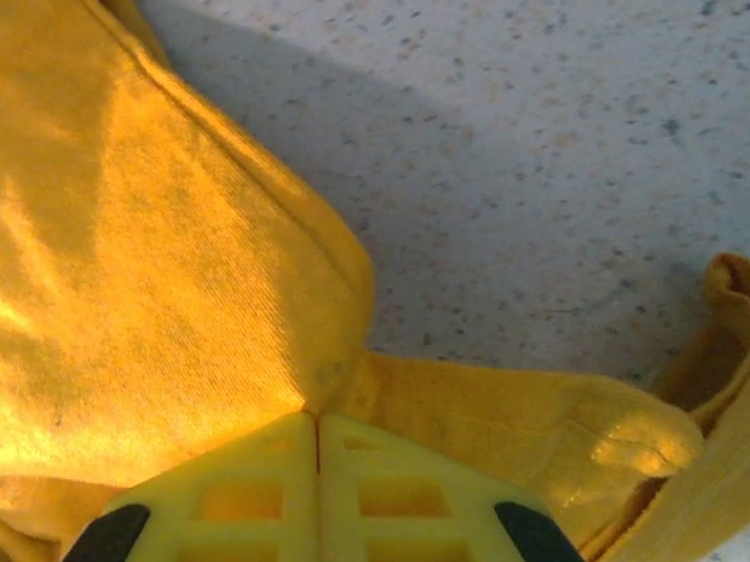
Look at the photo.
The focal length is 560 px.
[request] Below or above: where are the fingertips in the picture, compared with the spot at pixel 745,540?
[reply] above
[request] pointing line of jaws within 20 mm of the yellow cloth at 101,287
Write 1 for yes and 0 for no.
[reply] 0
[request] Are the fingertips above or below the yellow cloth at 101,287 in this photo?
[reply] below
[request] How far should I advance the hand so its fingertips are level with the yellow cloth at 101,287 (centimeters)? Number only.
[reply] 4
